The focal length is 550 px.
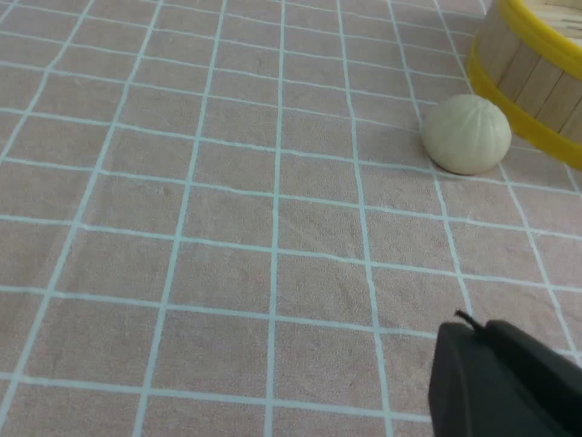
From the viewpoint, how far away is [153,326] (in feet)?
0.75

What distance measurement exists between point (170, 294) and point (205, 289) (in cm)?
1.6

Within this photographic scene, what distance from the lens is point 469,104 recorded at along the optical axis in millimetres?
338

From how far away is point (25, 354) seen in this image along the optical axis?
210 millimetres

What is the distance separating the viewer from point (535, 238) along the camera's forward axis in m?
0.32

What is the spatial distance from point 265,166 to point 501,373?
23.1 centimetres

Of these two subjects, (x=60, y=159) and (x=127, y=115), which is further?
(x=127, y=115)

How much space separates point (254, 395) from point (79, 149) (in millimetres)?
168

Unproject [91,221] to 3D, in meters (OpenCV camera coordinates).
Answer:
(-0.097, 0.001, 0.262)

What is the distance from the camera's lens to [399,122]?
0.37 metres

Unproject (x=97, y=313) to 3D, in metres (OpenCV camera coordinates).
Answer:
(-0.082, 0.040, 0.229)

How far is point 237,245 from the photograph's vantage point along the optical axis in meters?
0.27

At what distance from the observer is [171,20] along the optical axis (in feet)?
1.35

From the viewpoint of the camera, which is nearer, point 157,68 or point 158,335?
point 158,335

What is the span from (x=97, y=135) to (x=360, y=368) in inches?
7.54

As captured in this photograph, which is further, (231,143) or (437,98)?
(437,98)

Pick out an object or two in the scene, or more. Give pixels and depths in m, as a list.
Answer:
- basket (558, 91): 0.358 m

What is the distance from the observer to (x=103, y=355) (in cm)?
21.6
